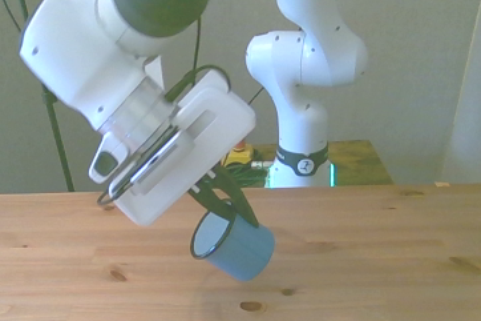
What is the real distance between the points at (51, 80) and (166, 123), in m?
0.130
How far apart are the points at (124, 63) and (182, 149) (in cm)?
11.4
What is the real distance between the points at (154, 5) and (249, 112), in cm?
15.1
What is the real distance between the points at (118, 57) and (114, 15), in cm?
4.3
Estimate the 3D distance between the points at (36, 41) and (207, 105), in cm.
18.7
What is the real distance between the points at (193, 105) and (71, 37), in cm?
14.3
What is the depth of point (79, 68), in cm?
53.5
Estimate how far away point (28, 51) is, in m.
0.534
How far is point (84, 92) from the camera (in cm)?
54.7
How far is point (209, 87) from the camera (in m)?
0.566
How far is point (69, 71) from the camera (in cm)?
53.5
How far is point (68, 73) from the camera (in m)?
0.536
